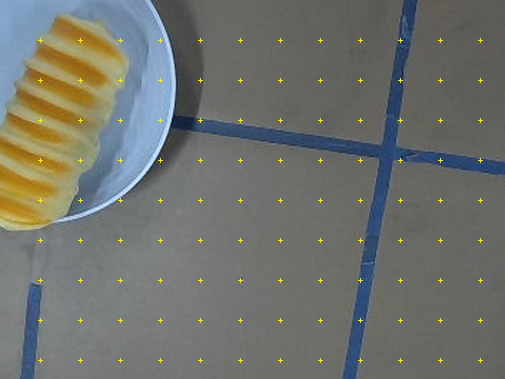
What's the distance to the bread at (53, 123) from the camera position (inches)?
17.7

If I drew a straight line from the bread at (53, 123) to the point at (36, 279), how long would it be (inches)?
5.3

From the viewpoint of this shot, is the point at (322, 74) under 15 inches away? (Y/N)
N

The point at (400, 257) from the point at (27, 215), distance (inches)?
10.4

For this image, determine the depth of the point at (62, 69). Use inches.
17.6

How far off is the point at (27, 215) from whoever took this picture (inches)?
17.8

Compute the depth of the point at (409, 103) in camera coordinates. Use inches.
18.8

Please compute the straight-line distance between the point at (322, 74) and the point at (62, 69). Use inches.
7.0

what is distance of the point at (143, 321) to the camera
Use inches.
20.3

